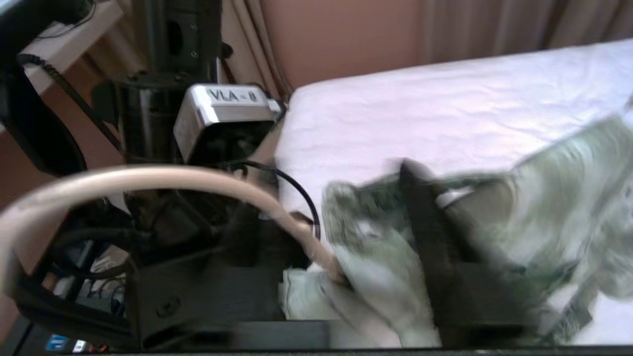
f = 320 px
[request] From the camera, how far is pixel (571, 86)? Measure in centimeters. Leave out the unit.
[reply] 66.6
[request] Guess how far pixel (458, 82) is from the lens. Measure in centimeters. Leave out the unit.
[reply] 76.9
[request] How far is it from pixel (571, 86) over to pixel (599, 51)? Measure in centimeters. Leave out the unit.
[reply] 14.4
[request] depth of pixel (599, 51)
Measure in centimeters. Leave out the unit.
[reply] 71.1
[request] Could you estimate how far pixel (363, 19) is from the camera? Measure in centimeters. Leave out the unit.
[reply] 143.0
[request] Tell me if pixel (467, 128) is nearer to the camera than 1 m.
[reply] yes
